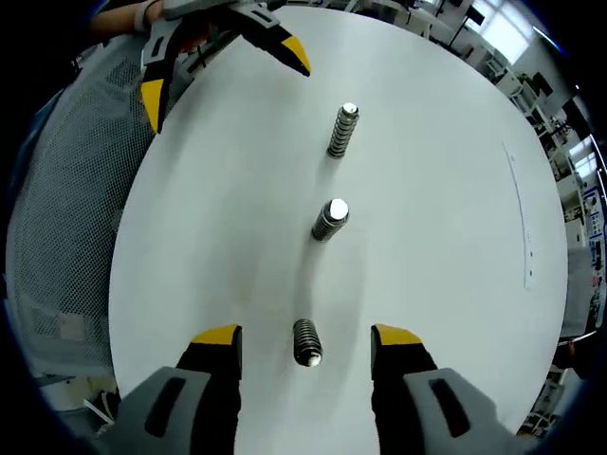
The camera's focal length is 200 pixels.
**Please report the distance between the lens and the spot at (x=328, y=87). Report lengths in cm. Answer in a sentence.**
From the lens, the spot at (x=328, y=87) is about 20.0 centimeters away.

**Compute the depth of the spot at (x=407, y=115) in camera coordinates. Report lengths in cm. Answer in a sentence.**
The spot at (x=407, y=115) sits 20.2 centimeters from the camera.

**Under 10 centimeters from the camera, the spot at (x=267, y=136)?**
no

**Tell me which of the spot at (x=358, y=79) and the spot at (x=276, y=187) sits nearer to the lens. Answer in a sentence.**
Comparing how far the spot at (x=358, y=79) and the spot at (x=276, y=187) are from the camera, the nearer is the spot at (x=276, y=187).

**How far does the camera sit from the spot at (x=193, y=245)? Report lengths in cm. Answer in a sentence.**
From the viewpoint of this photo, the spot at (x=193, y=245) is 15.2 centimeters away.

